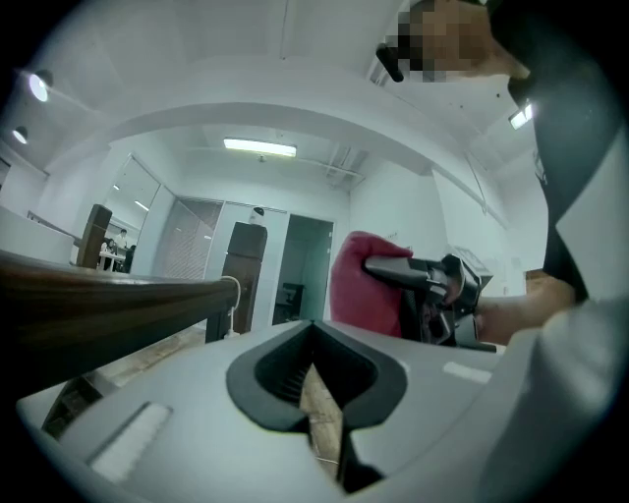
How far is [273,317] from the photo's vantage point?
2.310 meters

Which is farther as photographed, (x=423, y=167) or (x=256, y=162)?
(x=256, y=162)

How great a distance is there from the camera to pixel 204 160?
7.768 feet

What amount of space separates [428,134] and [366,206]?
1.247 metres

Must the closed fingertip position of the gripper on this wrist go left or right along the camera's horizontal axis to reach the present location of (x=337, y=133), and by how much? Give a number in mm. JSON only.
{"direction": "right", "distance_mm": 179}

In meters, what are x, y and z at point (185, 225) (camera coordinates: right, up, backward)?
(-2.280, 0.463, -2.180)

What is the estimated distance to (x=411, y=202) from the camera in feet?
3.909

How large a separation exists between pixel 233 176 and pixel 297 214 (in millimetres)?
1457

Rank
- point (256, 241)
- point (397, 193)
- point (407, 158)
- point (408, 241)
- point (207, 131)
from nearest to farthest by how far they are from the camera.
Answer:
point (256, 241)
point (407, 158)
point (408, 241)
point (397, 193)
point (207, 131)

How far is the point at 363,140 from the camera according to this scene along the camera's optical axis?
914 millimetres

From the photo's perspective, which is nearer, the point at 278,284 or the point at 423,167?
the point at 423,167

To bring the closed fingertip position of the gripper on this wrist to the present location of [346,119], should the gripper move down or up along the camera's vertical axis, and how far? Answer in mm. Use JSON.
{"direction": "up", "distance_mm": 955}

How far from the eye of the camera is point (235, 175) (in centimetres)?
245.4

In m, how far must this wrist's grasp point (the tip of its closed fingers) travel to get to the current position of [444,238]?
1.190

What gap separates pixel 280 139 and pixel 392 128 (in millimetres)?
1953

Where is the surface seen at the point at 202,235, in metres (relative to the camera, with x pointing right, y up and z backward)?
(-1.873, 0.272, -2.218)

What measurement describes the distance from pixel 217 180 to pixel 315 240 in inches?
86.36

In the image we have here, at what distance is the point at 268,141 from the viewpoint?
1728mm

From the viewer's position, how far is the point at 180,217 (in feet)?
7.166

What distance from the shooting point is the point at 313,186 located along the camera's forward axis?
2.736 metres

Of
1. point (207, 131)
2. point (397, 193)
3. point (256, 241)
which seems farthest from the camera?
point (207, 131)

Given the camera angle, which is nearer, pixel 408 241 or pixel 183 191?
pixel 408 241

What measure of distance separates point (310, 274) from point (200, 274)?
184.7 centimetres

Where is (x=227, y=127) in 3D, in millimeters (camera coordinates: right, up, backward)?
(-1454, 2153, -1909)

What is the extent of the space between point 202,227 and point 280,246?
143.5 centimetres

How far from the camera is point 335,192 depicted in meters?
2.802

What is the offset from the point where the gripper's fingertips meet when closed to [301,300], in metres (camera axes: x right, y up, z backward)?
(-0.182, -0.785, -2.329)
